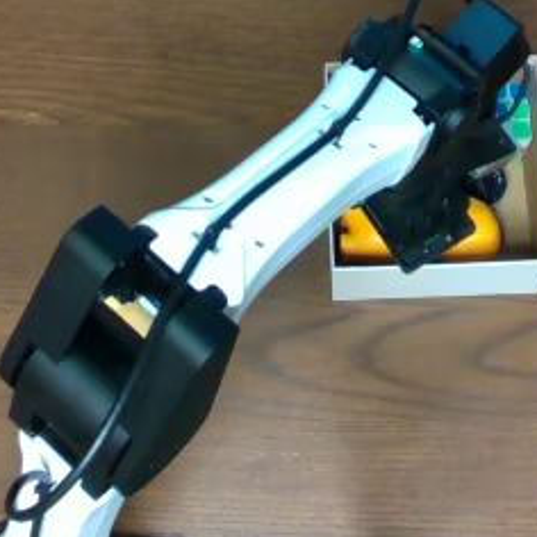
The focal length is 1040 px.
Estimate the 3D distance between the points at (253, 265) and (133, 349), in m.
0.079
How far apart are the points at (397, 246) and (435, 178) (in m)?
0.065
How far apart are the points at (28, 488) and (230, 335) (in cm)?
19.6
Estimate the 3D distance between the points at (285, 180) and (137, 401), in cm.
12.9
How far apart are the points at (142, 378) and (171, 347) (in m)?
0.026
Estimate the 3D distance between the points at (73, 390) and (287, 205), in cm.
13.6
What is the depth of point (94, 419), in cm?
49.5
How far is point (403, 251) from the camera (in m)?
0.746
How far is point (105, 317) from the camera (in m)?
0.525
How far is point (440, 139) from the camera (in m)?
0.609
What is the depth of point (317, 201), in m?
0.522
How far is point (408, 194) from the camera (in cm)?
71.7
